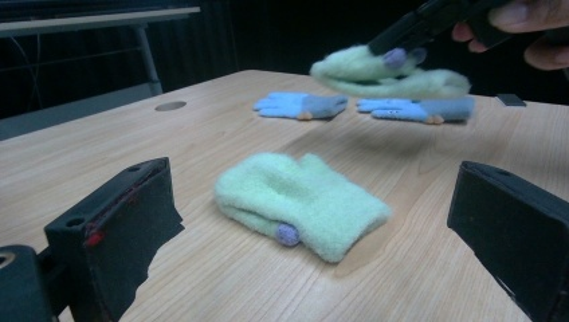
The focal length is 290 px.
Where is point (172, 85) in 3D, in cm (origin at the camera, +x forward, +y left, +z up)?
(214.5, 82.8, 56.2)

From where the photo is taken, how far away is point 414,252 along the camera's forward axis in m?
0.169

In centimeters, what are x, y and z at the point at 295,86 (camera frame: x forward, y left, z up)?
(51.7, -2.0, 13.3)

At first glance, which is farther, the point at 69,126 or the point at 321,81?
the point at 69,126

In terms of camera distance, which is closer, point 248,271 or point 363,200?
point 248,271

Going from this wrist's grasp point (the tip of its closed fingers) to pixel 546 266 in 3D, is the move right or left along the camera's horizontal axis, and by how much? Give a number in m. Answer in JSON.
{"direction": "right", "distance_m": 0.046}

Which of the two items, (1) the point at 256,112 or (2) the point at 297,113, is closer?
(2) the point at 297,113

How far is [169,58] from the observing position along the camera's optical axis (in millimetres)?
2046

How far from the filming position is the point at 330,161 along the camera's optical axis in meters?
0.271

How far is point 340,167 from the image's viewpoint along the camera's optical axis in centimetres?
26.2

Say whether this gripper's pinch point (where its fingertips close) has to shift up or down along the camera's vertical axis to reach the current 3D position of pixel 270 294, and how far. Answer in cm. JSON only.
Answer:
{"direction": "down", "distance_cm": 6.3}

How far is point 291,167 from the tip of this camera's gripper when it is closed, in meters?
0.113

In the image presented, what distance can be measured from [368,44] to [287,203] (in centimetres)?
14.8

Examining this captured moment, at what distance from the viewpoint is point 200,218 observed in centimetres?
21.3

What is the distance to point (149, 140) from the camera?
35.1cm

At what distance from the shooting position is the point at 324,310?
0.143 m

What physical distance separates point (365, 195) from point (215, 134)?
213mm

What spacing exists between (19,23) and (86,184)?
92.3 centimetres

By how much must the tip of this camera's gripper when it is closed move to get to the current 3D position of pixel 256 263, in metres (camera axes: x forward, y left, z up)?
(0.058, 0.026, -0.053)

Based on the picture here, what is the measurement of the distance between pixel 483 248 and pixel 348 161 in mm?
192

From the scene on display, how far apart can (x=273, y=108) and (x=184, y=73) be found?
77.41 inches

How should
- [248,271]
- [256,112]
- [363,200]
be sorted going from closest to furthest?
[248,271], [363,200], [256,112]

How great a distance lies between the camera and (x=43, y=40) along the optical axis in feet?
4.641

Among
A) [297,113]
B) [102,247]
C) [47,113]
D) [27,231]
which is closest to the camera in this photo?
[102,247]

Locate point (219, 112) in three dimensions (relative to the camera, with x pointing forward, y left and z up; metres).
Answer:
(0.425, 0.095, 0.072)

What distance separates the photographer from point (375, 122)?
343 millimetres
